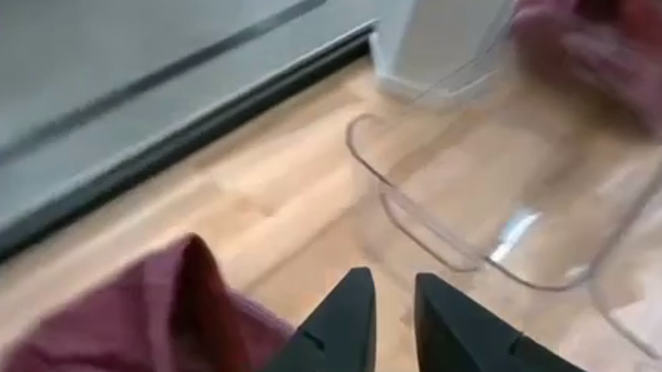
Along the direction of approach, how far does the white planter lie ahead of the tips?
34.3 cm
In the tool frame, what is the left/right and up/down move toward the white planter?
right by 6.3 cm, up by 6.8 cm
